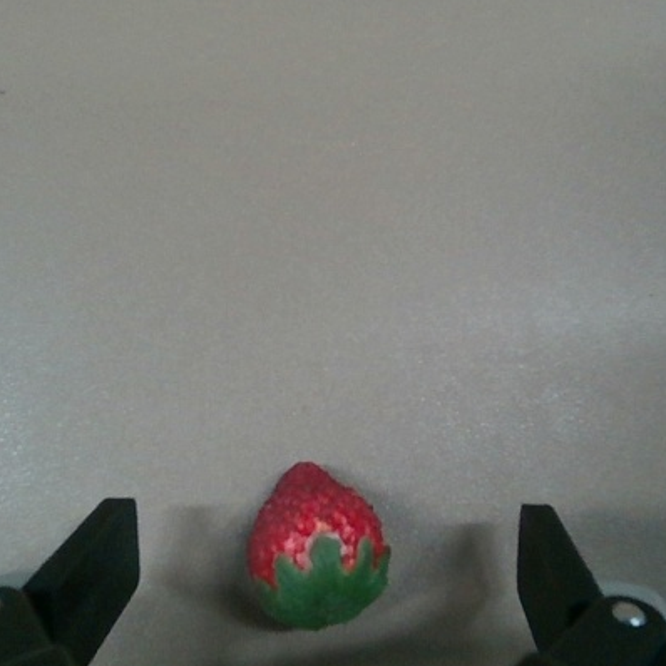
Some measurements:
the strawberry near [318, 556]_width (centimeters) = 3.1
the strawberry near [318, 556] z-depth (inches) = 5.3
